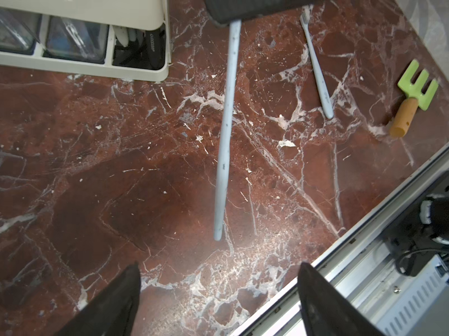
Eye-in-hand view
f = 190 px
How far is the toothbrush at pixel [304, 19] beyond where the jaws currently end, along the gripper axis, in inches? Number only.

13.4

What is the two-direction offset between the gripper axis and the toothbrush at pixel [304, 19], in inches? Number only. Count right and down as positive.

6.0, -6.1

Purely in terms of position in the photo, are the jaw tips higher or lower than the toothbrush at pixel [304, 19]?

lower

